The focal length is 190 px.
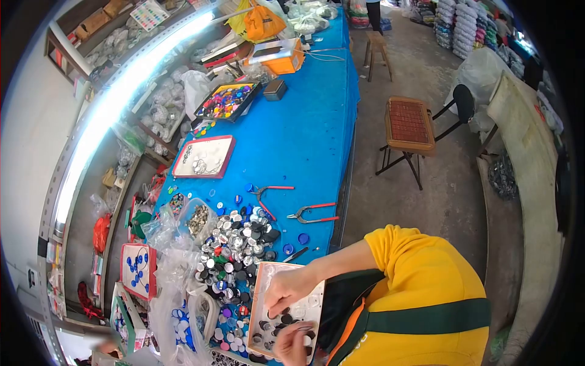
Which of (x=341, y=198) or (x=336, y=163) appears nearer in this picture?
(x=336, y=163)

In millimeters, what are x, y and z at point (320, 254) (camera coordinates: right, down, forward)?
(101, 182, 488)

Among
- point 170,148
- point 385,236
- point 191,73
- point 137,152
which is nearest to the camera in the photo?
point 385,236

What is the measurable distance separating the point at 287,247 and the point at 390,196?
2.633ft

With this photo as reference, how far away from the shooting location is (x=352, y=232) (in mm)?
1029

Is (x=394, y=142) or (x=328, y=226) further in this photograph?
(x=394, y=142)

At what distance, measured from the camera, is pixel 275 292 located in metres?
0.282

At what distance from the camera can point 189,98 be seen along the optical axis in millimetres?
1450

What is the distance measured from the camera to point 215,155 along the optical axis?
785mm

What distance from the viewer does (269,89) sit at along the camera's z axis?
2.533ft

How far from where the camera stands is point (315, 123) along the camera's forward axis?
2.217 feet

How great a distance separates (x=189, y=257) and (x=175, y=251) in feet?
0.193

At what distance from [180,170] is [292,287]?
77.9 centimetres

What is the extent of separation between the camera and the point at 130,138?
44.02 inches

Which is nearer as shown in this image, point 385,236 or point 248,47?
point 385,236

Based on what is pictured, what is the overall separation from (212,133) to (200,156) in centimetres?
13.4

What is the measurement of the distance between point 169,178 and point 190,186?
8.22 inches

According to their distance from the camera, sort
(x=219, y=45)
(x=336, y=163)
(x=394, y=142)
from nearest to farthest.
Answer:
1. (x=336, y=163)
2. (x=394, y=142)
3. (x=219, y=45)

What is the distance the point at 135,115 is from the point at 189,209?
4.378ft

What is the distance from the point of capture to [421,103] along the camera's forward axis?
69.5 centimetres

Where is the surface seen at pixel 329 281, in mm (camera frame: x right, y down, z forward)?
(129, 262, 469)

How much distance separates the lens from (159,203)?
2.637 feet

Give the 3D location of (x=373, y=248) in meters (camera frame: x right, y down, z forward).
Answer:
(0.169, 0.113, 0.311)
